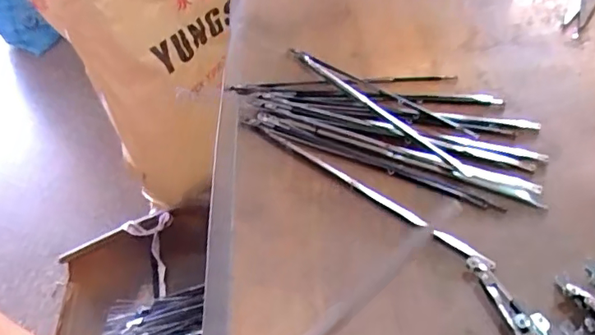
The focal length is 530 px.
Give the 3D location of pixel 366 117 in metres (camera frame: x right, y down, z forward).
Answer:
(0.046, -0.033, 0.357)

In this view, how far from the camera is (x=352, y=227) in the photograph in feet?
0.980

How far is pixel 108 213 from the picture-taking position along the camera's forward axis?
1.163 meters

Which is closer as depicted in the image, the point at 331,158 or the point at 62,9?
the point at 331,158

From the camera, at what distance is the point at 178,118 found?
0.826 meters

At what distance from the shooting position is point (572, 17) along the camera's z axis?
0.435 metres

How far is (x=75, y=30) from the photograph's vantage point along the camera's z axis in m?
0.778

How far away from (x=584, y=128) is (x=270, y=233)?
211 mm

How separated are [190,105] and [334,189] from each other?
559 mm

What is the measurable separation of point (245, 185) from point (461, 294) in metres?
0.142

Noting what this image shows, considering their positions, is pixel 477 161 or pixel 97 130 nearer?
pixel 477 161

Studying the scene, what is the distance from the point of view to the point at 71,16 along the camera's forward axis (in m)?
0.762

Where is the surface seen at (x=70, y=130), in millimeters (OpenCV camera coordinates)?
(-610, -98, 1423)

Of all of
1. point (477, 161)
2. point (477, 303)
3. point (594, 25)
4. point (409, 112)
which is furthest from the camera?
point (594, 25)

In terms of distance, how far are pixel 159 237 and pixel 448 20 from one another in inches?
28.93

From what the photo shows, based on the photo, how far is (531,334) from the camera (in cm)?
23.6

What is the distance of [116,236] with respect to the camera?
3.327 ft

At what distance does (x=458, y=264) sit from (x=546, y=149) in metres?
0.108

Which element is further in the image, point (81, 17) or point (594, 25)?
point (81, 17)

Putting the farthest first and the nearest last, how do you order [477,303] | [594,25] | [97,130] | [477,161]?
[97,130]
[594,25]
[477,161]
[477,303]

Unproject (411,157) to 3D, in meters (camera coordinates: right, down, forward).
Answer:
(0.071, -0.006, 0.329)

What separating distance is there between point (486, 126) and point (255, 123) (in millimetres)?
153

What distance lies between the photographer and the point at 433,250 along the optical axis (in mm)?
284
